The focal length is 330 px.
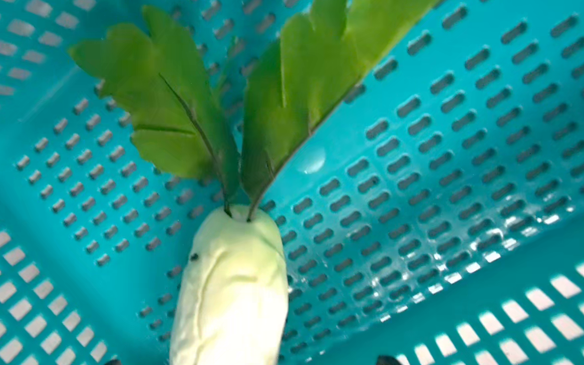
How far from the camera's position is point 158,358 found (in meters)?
0.191

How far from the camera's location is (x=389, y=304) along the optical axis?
180mm

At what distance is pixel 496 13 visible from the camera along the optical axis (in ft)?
0.466

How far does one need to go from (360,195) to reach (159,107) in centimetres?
9.7

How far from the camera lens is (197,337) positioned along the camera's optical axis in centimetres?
12.7

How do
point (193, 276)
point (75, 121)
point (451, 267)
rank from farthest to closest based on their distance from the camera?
point (451, 267), point (75, 121), point (193, 276)

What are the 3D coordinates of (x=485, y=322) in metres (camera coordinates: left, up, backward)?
(-0.084, -0.058, -0.161)

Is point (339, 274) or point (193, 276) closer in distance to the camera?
point (193, 276)

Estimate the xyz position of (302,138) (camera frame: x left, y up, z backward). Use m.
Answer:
(-0.003, 0.015, -0.122)

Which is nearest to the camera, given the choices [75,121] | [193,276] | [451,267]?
[193,276]

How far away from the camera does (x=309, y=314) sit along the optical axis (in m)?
0.181

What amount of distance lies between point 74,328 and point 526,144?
234 mm

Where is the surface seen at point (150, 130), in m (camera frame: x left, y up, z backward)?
(0.058, 0.019, -0.128)

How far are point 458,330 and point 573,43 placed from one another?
0.120 meters

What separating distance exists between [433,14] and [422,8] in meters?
0.039

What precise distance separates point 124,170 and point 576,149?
0.204 meters

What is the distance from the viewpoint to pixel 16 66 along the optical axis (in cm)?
12.9

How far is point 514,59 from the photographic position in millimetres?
147

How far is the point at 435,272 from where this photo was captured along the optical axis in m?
0.175

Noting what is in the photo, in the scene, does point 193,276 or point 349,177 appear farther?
point 349,177

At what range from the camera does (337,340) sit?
7.32 inches

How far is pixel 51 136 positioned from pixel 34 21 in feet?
0.182

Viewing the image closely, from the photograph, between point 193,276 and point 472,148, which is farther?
point 472,148
